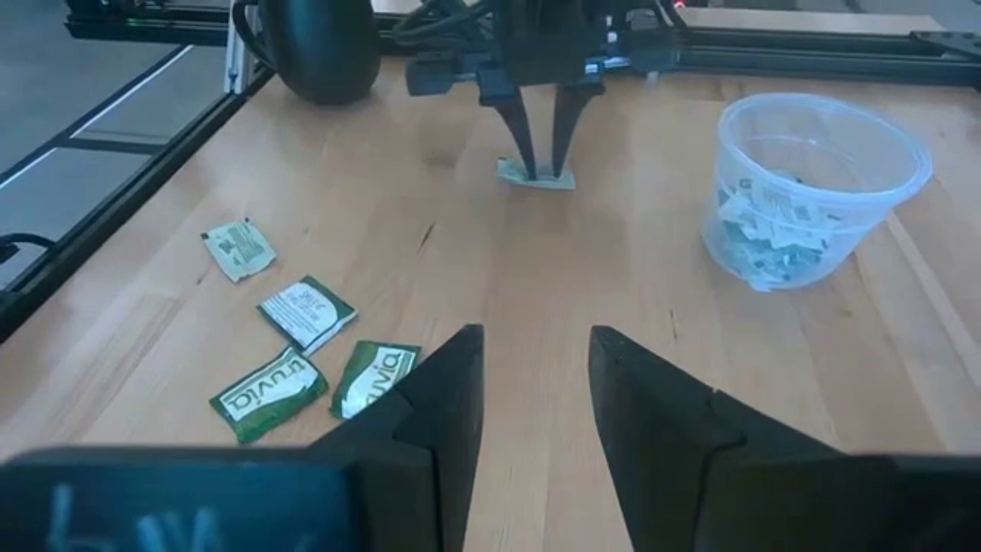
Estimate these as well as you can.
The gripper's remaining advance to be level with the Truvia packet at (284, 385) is 13.4 cm.
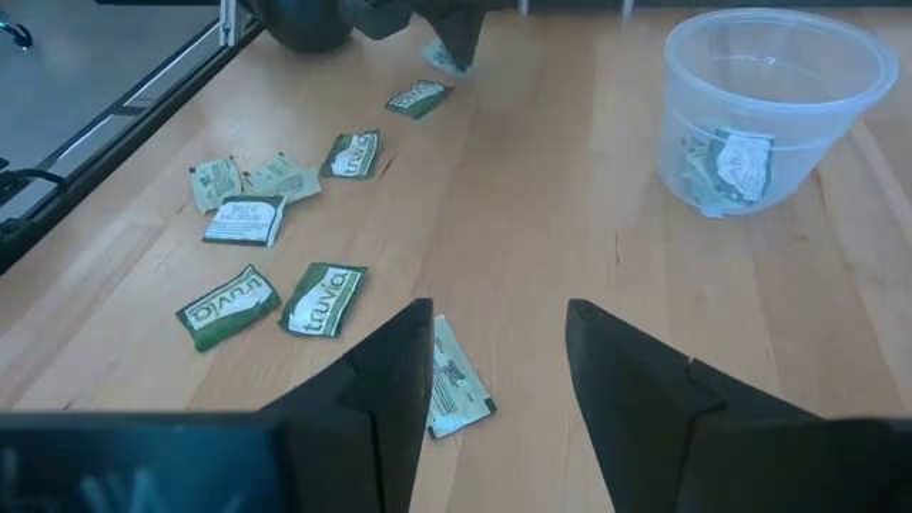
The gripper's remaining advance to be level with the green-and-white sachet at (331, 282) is 15.5 cm.
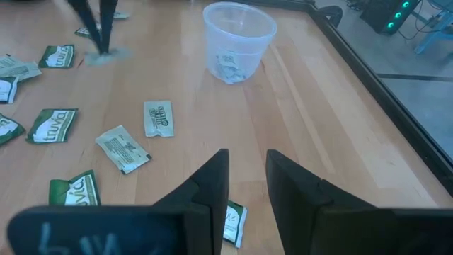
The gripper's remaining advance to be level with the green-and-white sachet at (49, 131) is 13.5 cm.
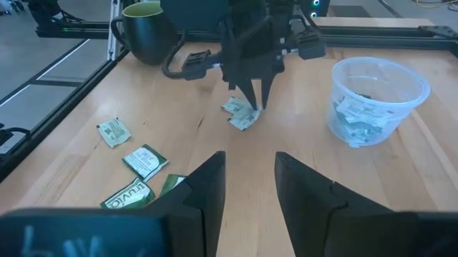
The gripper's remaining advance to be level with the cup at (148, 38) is 37.8 cm.
